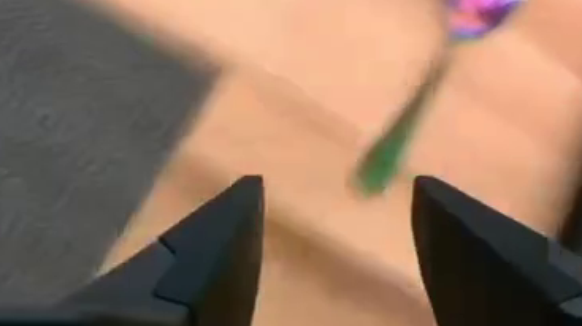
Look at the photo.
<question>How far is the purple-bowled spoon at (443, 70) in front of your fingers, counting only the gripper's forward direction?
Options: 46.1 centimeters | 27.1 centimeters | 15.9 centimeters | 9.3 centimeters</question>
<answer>15.9 centimeters</answer>
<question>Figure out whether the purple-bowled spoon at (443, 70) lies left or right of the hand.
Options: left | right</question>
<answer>right</answer>
